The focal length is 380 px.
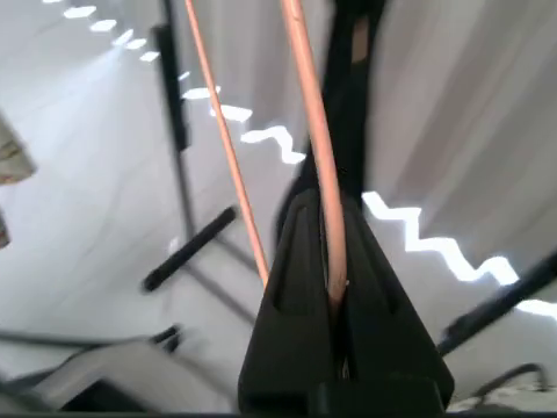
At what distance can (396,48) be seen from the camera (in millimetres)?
1031

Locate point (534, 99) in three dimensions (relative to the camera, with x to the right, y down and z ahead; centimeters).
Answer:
(64.6, -27.7, 91.6)

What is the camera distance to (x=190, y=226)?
1296mm

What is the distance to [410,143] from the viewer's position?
120.4 centimetres

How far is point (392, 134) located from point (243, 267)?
66.4cm

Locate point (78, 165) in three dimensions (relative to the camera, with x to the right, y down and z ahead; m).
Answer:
(-0.751, -0.164, 1.416)

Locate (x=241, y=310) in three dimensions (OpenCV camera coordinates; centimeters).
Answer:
(-11.4, 31.7, 117.4)

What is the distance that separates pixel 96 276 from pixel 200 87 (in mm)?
919

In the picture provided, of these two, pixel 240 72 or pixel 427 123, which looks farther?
pixel 240 72

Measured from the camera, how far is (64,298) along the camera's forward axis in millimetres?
1121

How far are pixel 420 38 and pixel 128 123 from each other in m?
1.15

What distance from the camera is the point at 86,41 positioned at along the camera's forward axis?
181.2 centimetres

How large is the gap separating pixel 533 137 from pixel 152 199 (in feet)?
3.99

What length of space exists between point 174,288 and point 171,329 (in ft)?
0.45

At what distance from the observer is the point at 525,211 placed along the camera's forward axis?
1.15 m

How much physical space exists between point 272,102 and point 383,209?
60.5 centimetres

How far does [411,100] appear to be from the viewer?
1.11 m

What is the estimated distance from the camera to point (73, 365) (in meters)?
0.80

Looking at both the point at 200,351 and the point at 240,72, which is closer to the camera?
the point at 200,351

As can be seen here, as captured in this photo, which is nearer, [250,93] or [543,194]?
[543,194]

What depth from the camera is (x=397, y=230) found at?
1408 mm
